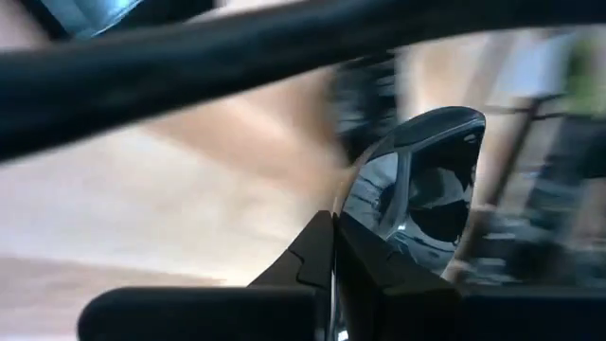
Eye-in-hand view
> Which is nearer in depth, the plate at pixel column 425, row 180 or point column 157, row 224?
plate at pixel column 425, row 180
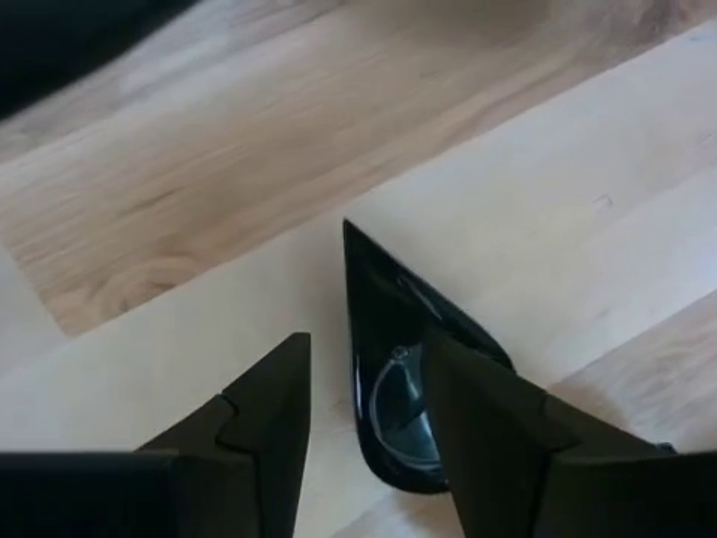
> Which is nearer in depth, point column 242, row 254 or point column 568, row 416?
point column 568, row 416
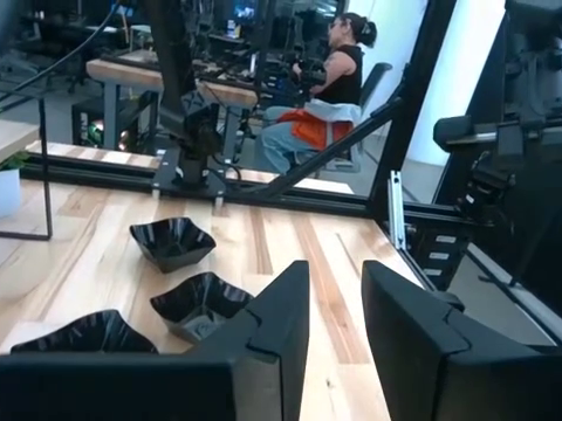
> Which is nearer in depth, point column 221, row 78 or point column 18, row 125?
point column 18, row 125
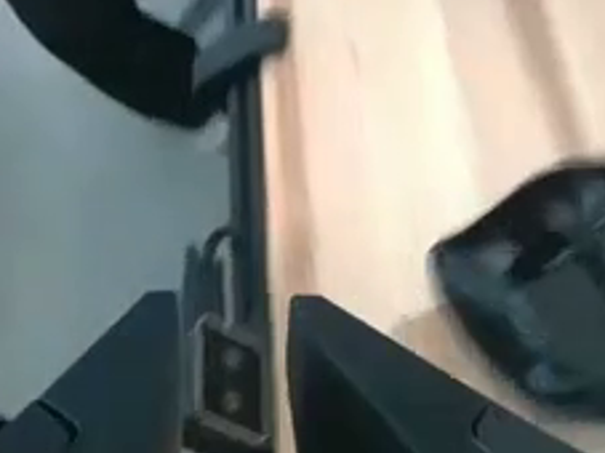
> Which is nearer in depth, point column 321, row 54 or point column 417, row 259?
point column 417, row 259
